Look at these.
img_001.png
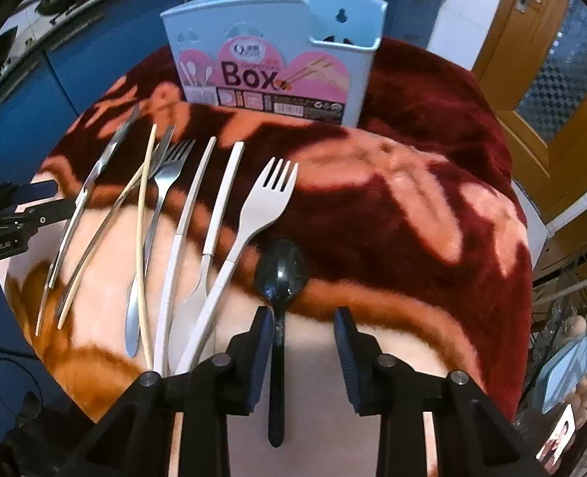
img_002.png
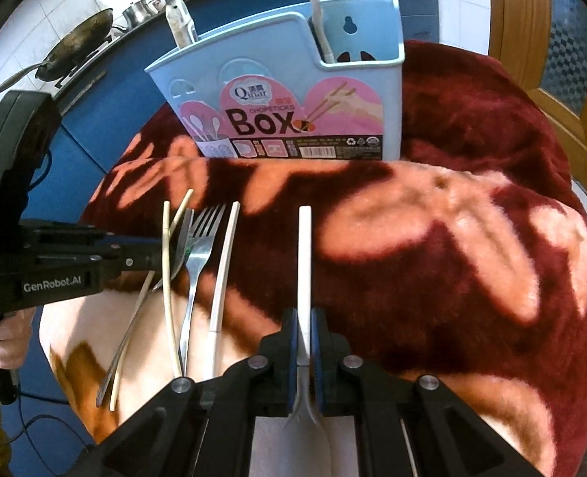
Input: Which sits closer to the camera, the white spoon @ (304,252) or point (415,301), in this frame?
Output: point (415,301)
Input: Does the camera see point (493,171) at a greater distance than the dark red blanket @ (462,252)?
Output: yes
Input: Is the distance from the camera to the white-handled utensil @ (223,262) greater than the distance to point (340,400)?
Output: yes
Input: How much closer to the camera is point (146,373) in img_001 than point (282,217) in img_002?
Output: 9.1 cm
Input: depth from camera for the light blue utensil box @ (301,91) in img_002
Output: 13.4 cm
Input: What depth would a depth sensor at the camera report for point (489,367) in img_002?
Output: 8.1 cm
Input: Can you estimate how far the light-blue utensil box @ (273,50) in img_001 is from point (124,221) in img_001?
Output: 17.0 cm
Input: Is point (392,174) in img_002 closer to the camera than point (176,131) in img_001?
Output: yes
